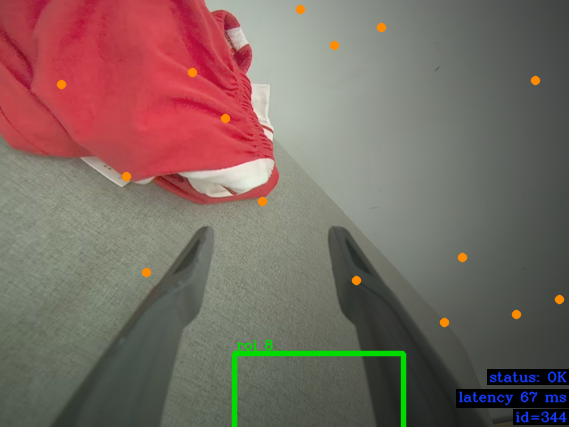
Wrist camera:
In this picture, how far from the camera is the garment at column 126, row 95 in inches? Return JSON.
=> {"estimate_in": 4.8}
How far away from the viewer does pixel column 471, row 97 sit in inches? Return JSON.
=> {"estimate_in": 19.7}
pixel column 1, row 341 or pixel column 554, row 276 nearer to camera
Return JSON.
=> {"estimate": "pixel column 1, row 341"}
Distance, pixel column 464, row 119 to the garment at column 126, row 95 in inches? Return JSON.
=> {"estimate_in": 22.4}
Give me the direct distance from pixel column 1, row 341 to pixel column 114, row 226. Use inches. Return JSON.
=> {"estimate_in": 2.8}
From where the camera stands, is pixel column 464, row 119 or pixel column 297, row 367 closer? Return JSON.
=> {"estimate": "pixel column 297, row 367"}
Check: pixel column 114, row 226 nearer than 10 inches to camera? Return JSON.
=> {"estimate": true}
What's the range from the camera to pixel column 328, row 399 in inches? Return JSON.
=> {"estimate_in": 8.8}
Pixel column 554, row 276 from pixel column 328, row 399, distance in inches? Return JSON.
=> {"estimate_in": 31.2}
